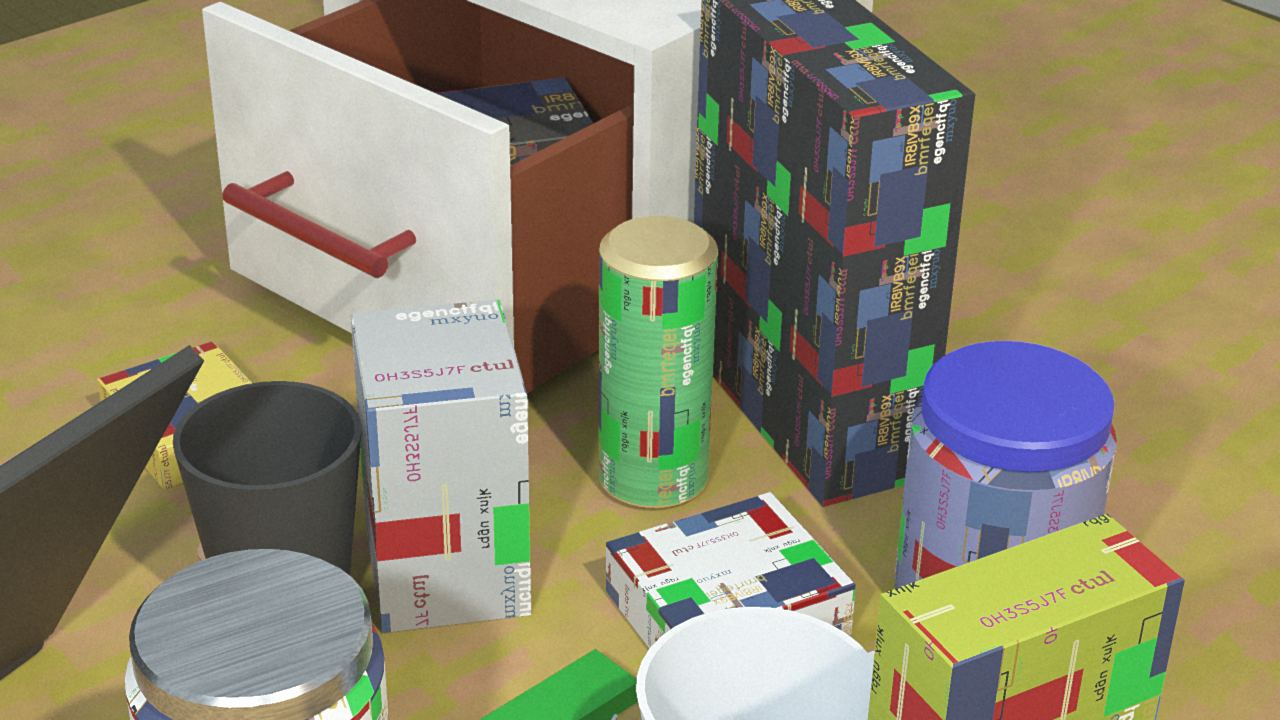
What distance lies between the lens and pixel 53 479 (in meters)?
0.710

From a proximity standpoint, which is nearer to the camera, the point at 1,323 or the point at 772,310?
the point at 772,310

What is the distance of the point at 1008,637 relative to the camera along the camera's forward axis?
0.651 m

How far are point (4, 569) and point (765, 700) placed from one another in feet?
0.951

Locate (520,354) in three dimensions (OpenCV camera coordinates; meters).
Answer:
(-0.059, -0.003, 1.028)

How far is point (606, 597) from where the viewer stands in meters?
0.930

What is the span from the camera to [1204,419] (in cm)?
105.4

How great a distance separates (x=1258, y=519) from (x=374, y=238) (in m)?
0.450

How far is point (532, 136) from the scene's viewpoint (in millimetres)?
1105

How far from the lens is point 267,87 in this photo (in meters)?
1.043

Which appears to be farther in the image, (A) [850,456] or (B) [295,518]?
(A) [850,456]

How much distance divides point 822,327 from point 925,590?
29.0 cm

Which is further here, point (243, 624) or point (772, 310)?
point (772, 310)

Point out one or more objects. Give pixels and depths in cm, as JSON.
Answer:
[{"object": "box", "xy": [725, 569], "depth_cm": 90.1}, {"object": "jar", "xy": [1002, 454], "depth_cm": 84.3}]

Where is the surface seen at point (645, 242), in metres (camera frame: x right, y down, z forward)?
(0.002, -0.052, 0.928)

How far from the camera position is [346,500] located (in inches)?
34.22

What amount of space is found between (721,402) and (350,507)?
249 mm

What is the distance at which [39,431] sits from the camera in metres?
1.030
